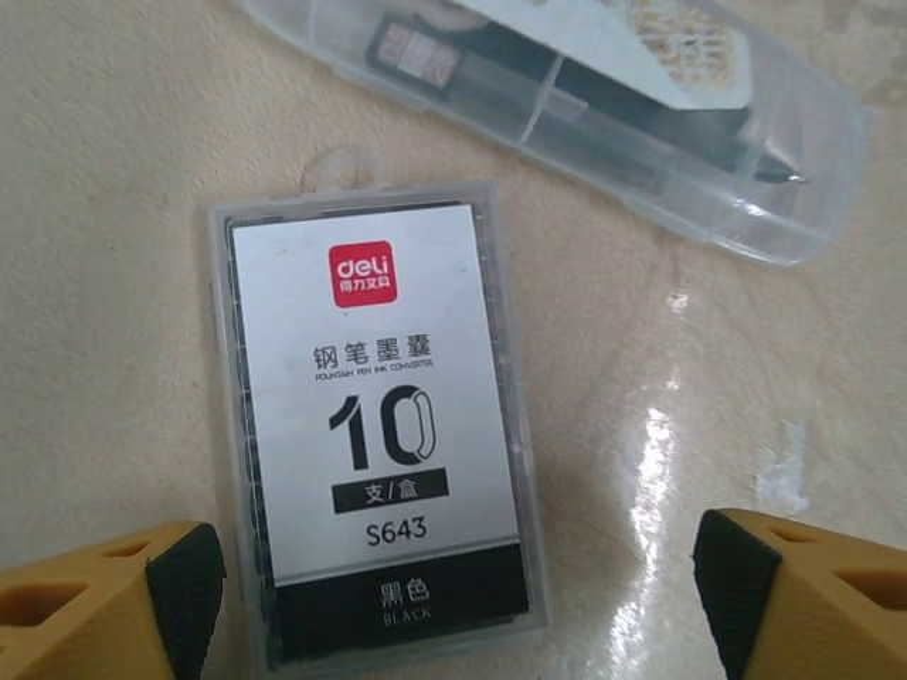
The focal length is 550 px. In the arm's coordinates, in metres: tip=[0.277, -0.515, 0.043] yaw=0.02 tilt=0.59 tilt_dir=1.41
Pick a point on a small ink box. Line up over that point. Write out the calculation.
Small ink box: at (376, 439)
Where the gripper would land: (446, 527)
Error right in the image ~ -0.013 m
Error up in the image ~ 0.016 m
Image right, in the arm's axes = (cos(yaw), sin(yaw)) = (cos(0.02), sin(0.02)) = (1.000, 0.020)
Image up, in the arm's axes = (-sin(yaw), cos(yaw)) = (-0.020, 1.000)
Move = error right * image right + error up * image up = -0.013 * (1.000, 0.020) + 0.016 * (-0.020, 1.000) = (-0.013, 0.016) m
New position = tip + move = (0.277, -0.515) + (-0.013, 0.016) = (0.264, -0.499) m
Length of the move = sqrt((-0.013)**2 + 0.016**2) = 0.021 m
Already lined up (within 0.02 m)? 0.021 >= 0.02, so no
